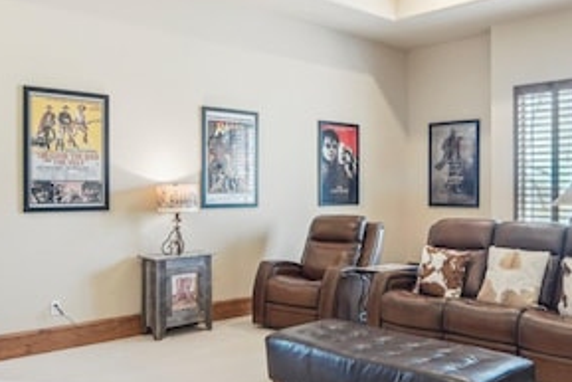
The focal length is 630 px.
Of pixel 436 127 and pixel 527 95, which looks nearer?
pixel 527 95

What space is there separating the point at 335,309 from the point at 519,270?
5.47ft

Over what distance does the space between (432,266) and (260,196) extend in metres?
2.34

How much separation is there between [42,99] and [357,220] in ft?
9.61

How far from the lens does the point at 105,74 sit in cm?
562

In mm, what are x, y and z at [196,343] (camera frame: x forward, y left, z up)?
(5429, 726, -1286)

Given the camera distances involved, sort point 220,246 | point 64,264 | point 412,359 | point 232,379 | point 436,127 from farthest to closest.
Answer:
point 436,127
point 220,246
point 64,264
point 232,379
point 412,359

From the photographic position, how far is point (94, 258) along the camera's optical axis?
557 centimetres

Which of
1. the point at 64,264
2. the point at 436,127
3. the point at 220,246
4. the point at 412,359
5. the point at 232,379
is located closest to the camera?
the point at 412,359

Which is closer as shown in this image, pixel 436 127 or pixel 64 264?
pixel 64 264

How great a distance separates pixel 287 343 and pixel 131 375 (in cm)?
133

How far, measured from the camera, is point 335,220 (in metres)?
6.25

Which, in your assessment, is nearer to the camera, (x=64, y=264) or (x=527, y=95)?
(x=64, y=264)

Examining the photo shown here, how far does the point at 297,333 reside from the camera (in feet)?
12.8

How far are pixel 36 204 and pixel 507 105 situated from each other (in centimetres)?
476

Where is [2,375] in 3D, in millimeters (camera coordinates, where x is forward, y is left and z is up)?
(4634, 1943, -1285)

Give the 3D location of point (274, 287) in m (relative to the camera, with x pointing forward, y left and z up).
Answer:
(5.83, 0.09, -0.89)

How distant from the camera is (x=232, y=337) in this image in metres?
5.62

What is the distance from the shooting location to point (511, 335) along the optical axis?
4043mm

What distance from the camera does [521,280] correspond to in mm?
4347

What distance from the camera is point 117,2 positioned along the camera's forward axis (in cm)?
567

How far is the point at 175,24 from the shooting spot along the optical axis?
238 inches

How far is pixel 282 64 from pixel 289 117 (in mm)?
574
